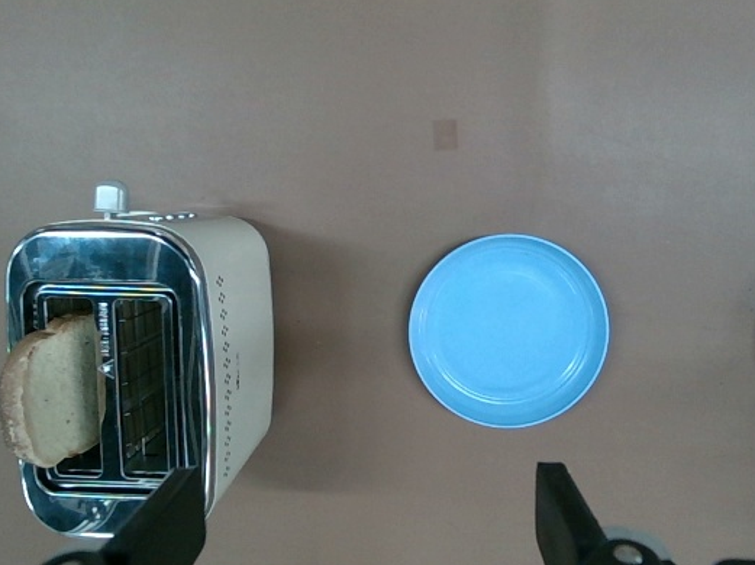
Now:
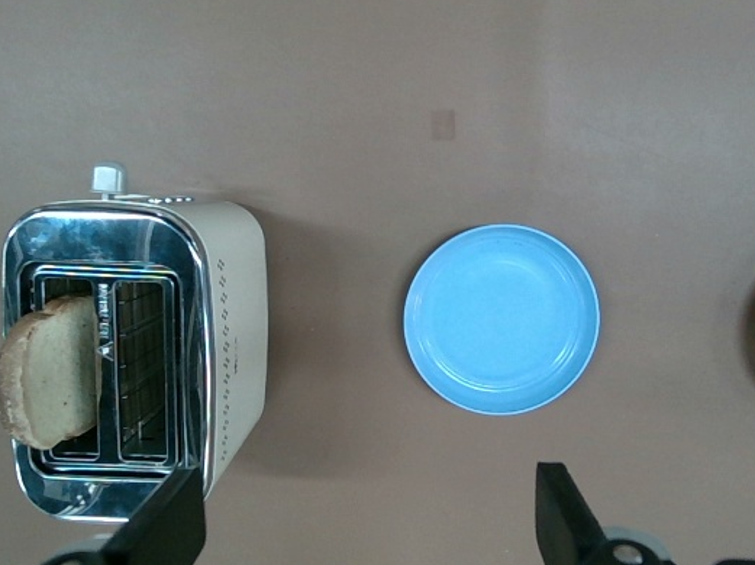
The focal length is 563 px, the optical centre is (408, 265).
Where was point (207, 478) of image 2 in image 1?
[209, 494]
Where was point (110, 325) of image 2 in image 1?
[111, 343]
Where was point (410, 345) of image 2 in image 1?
[416, 358]
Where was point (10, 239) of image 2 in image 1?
[14, 259]
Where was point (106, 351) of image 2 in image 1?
[107, 369]
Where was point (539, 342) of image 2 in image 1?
[548, 353]
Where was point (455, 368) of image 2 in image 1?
[463, 380]
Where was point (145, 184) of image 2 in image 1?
[151, 201]
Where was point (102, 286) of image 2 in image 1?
[102, 304]
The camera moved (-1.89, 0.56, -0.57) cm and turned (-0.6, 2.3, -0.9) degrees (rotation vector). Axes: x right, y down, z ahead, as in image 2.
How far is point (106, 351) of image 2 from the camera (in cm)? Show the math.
In image 1: (107, 369)
Lens distortion: small
Corrected for the turn = (107, 369) rotated by (0.6, -2.3, 0.9) degrees = (76, 360)
Disparity in x = 76 - 106 = -30 px
Pixels from centre = 76 - 408 = -332 px
Depth = (focal length · move right - pixels from centre · move ahead) / disparity = (563 · (-1.89) - (-332) · (-0.57)) / (-30) = (-1064.07 - 189.24) / (-30) = -1253.31 / (-30) = 41.8 cm
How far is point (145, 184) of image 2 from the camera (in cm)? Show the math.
In image 1: (151, 201)
Lens distortion: small
Corrected for the turn = (151, 201) rotated by (0.6, -2.3, 0.9) degrees = (124, 189)
Disparity in x = 124 - 145 = -21 px
Pixels from centre = 124 - 408 = -284 px
Depth = (focal length · move right - pixels from centre · move ahead) / disparity = (563 · (-1.89) - (-284) · (-0.57)) / (-21) = (-1064.07 - 161.88) / (-21) = -1225.95 / (-21) = 58.4 cm
